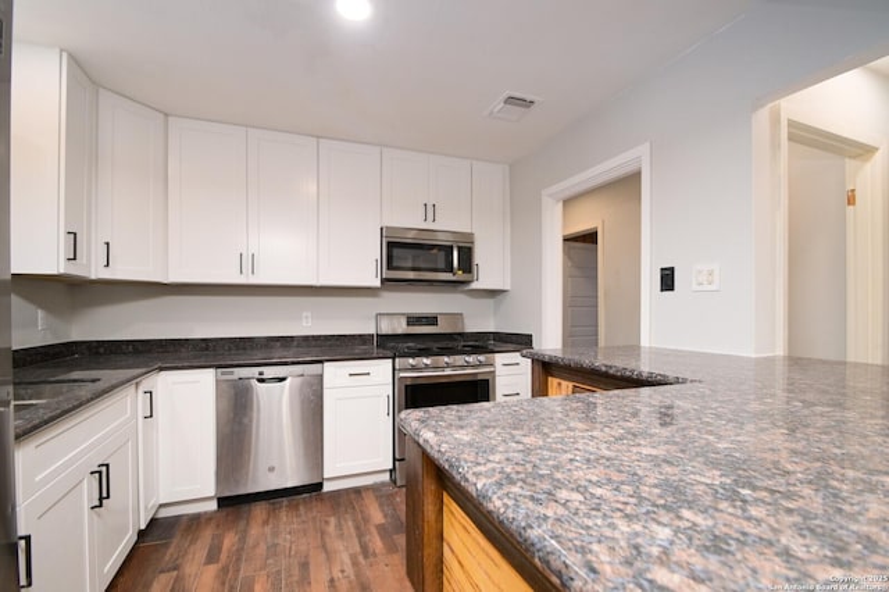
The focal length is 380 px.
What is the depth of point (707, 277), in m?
1.731
